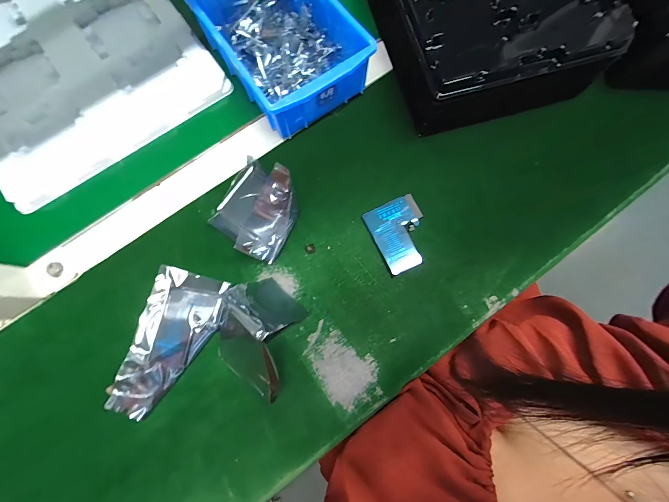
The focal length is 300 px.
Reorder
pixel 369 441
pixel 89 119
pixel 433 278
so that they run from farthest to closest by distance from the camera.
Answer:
pixel 89 119 > pixel 433 278 > pixel 369 441

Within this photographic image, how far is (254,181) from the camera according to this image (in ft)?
1.125

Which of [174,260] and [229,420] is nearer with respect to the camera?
[229,420]

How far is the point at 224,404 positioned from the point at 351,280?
17.7cm

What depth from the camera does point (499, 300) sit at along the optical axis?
313 mm

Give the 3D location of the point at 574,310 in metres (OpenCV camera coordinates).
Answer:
(0.220, 0.054, 0.273)

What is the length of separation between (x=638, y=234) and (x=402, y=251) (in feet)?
1.341

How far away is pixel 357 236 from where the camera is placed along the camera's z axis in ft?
1.078

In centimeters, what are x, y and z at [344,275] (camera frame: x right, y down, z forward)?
(1.0, 2.7, 32.1)

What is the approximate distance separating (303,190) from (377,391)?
0.227 m

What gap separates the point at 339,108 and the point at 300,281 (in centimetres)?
21.5

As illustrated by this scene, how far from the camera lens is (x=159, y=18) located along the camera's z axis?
384mm

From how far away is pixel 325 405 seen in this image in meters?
0.293

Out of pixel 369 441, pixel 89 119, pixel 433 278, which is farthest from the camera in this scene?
pixel 89 119

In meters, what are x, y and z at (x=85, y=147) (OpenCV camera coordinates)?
(-0.295, -0.123, 0.354)

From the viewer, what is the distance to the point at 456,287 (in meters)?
0.316

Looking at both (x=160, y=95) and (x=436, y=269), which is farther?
(x=160, y=95)

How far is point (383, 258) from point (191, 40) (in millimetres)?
362

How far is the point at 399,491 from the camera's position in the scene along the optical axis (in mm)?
229

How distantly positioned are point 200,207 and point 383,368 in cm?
26.4

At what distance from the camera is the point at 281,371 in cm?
30.0

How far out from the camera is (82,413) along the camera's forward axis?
0.984 ft

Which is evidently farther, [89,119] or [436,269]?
[89,119]
